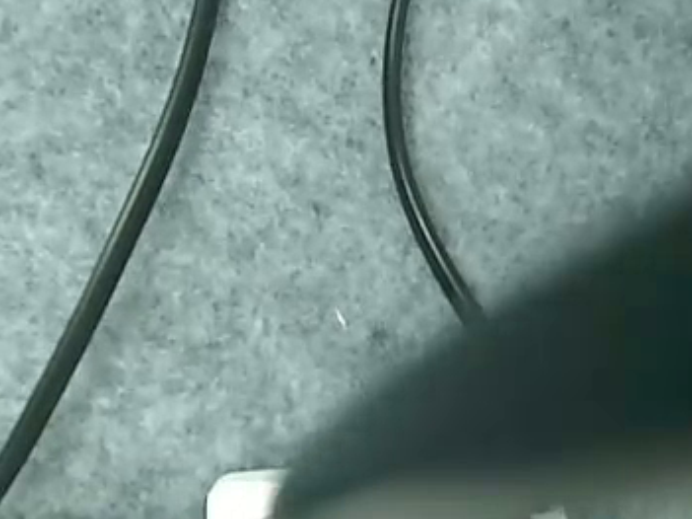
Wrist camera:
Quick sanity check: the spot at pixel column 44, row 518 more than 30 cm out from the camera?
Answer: No.
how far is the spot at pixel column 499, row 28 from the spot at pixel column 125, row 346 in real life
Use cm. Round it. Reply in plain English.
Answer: Estimated: 8 cm.
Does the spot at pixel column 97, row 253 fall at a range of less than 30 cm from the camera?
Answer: Yes.
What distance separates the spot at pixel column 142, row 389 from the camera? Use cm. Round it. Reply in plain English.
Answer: Somewhere near 15 cm.
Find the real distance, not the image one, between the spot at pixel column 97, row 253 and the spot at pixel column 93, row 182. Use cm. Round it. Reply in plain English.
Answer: About 1 cm apart.
